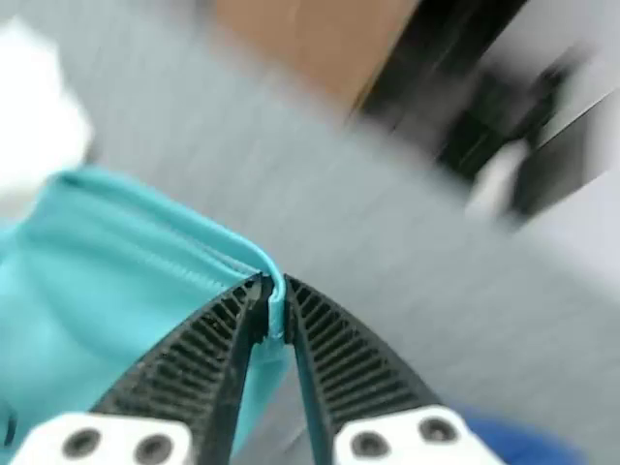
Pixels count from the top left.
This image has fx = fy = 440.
depth excess of the spot at (618, 122) over the spot at (65, 88) ... 512 millimetres
the spot at (431, 356) depth ... 414 millimetres
distance the spot at (526, 188) to the spot at (431, 356) ... 902 millimetres
camera range to the spot at (526, 188) ... 1157 millimetres
the spot at (342, 18) distance from viewpoint ... 932 millimetres
estimated depth of the spot at (589, 394) ... 432 millimetres
the spot at (21, 114) depth ... 434 millimetres
